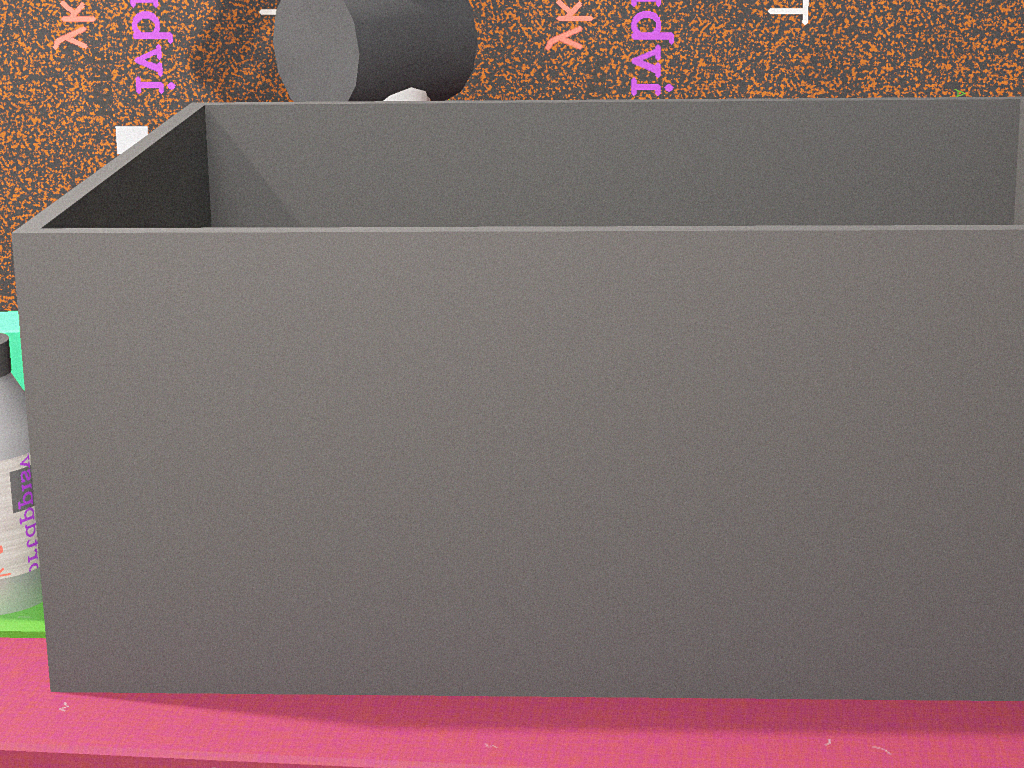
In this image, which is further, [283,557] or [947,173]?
[947,173]

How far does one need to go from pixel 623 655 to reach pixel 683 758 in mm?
54

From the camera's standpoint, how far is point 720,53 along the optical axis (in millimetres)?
1377

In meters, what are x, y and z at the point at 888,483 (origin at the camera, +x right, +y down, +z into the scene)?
(0.129, 0.034, 0.702)

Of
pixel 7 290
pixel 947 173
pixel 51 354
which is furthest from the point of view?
pixel 7 290

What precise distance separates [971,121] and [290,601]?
42.3 cm

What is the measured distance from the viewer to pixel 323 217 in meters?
0.986

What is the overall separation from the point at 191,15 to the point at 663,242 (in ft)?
2.659

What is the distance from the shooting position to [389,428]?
0.707 meters

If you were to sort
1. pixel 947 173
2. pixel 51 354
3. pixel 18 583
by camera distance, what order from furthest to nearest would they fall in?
pixel 947 173
pixel 18 583
pixel 51 354

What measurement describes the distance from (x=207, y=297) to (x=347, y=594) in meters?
0.117

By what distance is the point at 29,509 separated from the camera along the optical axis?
0.804 metres

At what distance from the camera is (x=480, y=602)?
723 mm

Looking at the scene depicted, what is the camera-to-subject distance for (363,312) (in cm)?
69.5

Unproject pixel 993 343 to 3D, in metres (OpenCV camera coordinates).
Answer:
(0.162, -0.014, 0.687)

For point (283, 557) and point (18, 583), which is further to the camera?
point (18, 583)

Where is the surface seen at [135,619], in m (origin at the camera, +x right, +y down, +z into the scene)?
(-0.135, 0.084, 0.732)

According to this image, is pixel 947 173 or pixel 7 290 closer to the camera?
pixel 947 173

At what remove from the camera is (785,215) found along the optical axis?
3.194 feet

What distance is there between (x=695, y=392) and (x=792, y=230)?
6.5 centimetres

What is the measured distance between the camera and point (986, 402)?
2.272ft

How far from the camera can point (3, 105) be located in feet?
4.768

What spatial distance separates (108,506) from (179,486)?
27mm
